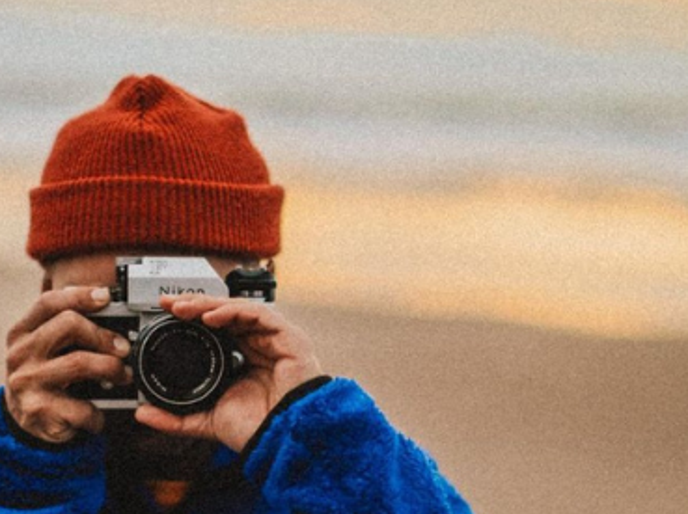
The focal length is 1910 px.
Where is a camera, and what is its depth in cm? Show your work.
Position in the image: (170, 339)
Endpoints: (120, 408), (233, 269)
Size in the image = √((233 − 120)² + (408 − 269)²) = 179 px
Real size ≈ 13.1 cm
Distance from the camera = focal length × real size ÷ size in the image = 1910 × 13.1 ÷ 179 = 139.8 cm
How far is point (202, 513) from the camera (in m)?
1.397
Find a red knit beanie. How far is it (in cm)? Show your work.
Position in the image: (155, 179)
Endpoints: (30, 192), (280, 187)
Size in the image = √((280 − 30)² + (192 − 187)²) = 250 px
Real size ≈ 19.5 cm
Distance from the camera = focal length × real size ÷ size in the image = 1910 × 19.5 ÷ 250 = 149.0 cm
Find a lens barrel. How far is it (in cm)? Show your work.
Position in the image: (183, 364)
Endpoints: (137, 347), (228, 382)
Size in the image = √((228 − 137)² + (382 − 347)²) = 97 px
Real size ≈ 7.1 cm
Distance from the camera = focal length × real size ÷ size in the image = 1910 × 7.1 ÷ 97 = 139.8 cm
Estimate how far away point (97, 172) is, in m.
1.485
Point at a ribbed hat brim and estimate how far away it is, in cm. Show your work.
Position in the image: (155, 216)
Endpoints: (32, 216), (280, 216)
Size in the image = 280 − 32 = 248 px
Real size ≈ 19.2 cm
Distance from the camera = focal length × real size ÷ size in the image = 1910 × 19.2 ÷ 248 = 147.9 cm
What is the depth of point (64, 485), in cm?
135.2
